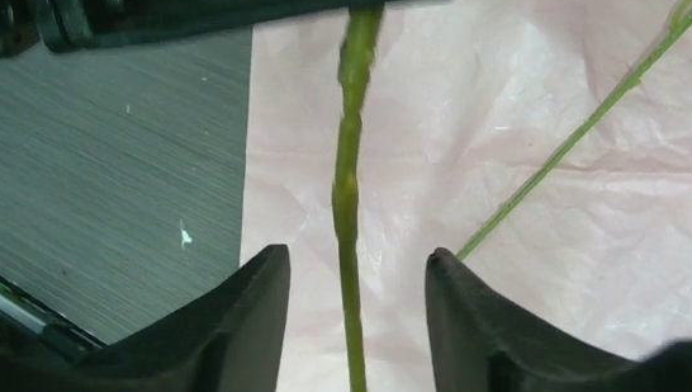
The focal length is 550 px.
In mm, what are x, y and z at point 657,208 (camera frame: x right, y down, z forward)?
(203, 8, 349)

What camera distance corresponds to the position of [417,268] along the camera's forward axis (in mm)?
377

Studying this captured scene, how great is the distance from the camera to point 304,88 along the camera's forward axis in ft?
1.232

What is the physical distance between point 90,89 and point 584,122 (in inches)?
15.39

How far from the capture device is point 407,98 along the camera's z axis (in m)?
0.377

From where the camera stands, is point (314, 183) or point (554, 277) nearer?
point (554, 277)

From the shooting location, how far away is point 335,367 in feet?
1.238

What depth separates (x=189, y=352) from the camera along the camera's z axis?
0.078 m

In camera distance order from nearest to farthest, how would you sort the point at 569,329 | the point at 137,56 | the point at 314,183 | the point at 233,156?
1. the point at 569,329
2. the point at 314,183
3. the point at 233,156
4. the point at 137,56

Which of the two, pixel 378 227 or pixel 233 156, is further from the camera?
pixel 233 156

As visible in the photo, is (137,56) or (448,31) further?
(137,56)

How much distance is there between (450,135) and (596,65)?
0.109m

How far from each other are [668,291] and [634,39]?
17.0cm

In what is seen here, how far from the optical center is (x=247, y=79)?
1.424 ft

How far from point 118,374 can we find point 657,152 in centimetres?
37.4

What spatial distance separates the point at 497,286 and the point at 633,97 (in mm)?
157

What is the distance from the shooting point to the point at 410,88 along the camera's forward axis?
376 millimetres

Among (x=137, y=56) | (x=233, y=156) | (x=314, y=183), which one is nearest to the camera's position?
(x=314, y=183)

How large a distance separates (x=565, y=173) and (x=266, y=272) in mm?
295

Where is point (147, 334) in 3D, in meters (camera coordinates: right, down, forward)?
(-0.031, 0.021, 0.086)

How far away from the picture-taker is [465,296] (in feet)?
0.342

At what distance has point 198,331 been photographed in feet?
0.289

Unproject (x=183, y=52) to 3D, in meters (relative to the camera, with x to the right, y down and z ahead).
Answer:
(-0.133, -0.117, 0.451)
